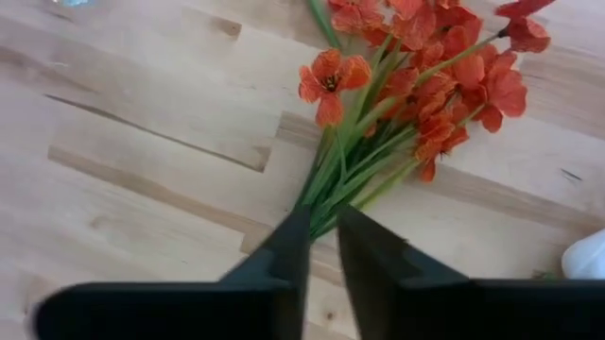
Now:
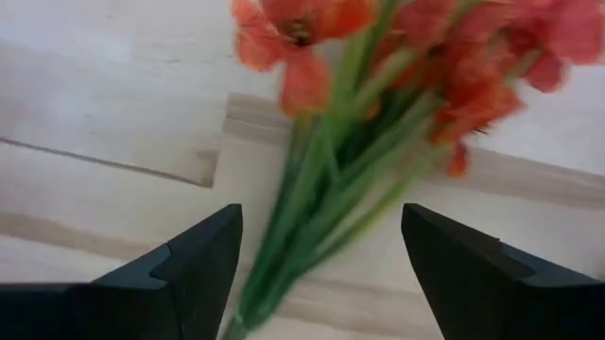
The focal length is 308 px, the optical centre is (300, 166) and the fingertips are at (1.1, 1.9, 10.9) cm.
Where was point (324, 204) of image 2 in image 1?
[335, 191]
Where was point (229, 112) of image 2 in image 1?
[281, 124]
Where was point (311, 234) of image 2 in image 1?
[324, 211]
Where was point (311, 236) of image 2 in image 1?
[324, 213]
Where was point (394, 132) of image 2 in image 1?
[384, 147]
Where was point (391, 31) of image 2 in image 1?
[385, 85]
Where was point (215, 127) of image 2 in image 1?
[271, 132]
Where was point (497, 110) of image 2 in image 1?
[453, 139]
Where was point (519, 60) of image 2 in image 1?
[472, 109]
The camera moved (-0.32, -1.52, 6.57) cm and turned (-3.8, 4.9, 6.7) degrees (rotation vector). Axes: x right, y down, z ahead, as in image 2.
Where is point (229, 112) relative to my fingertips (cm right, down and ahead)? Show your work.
Match in image 1: (281, 124)
Lens distortion: small
Without the rotation = (281, 124) rotated by (3.8, -4.9, -6.7) degrees = (248, 107)
Shift in x = 248 - 229 = 19 px
Pixels from centre = 248 - 300 = -52 px
Depth = (focal length * move right - pixels from centre * move ahead) / shift = (308 * (-0.32) - (-52) * 6.57) / 19 = (-98.56 - (-341.64)) / 19 = 243.08 / 19 = 12.8 cm
Right of the camera = (x - centre x) * depth / focal length = (229 - 300) * 12.8 / 308 = -3.0 cm
Down from the camera = (y - centre y) * depth / focal length = (112 - 166) * 12.8 / 308 = -2.2 cm
Offset = (right, down, depth) - fingertips = (-3.0, -2.2, 12.8) - (1.1, 1.9, 10.9) = (-4.1, -4.1, 1.9) cm
If I closed now, would that point be between the fingertips? no
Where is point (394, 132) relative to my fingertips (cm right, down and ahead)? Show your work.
Match in image 1: (384, 147)
Lens distortion: small
Without the rotation = (384, 147) rotated by (3.8, -4.9, -6.7) degrees = (353, 119)
Shift in x = 353 - 394 = -41 px
Pixels from centre = 353 - 300 = 53 px
Depth = (focal length * move right - pixels from centre * move ahead) / shift = (308 * (-0.32) - 53 * 6.57) / (-41) = (-98.56 - 348.21) / (-41) = -446.77 / (-41) = 10.9 cm
Right of the camera = (x - centre x) * depth / focal length = (394 - 300) * 10.9 / 308 = 3.3 cm
Down from the camera = (y - centre y) * depth / focal length = (132 - 166) * 10.9 / 308 = -1.2 cm
Offset = (right, down, depth) - fingertips = (3.3, -1.2, 10.9) - (1.1, 1.9, 10.9) = (2.2, -3.1, 0.0) cm
If I closed now, would that point be between the fingertips? no
